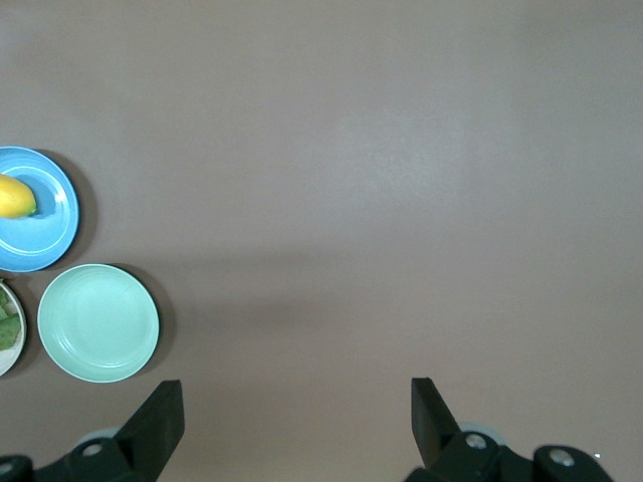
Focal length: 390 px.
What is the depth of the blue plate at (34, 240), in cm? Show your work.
Physical size ≈ 18.5 cm
Opposite edges: (39, 153), (39, 268)
Size in pixels = 268 - 153 = 115 px
Depth = focal length · physical size / size in pixels = 390 · 18.5 / 115 = 62.7 cm
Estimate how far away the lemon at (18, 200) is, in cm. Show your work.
Physical size ≈ 5.7 cm
Opposite edges: (18, 180), (18, 217)
Size in pixels = 217 - 180 = 37 px
Depth = focal length · physical size / size in pixels = 390 · 5.7 / 37 = 60.1 cm
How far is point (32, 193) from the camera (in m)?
0.609
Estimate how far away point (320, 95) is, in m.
0.595
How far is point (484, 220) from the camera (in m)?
0.607
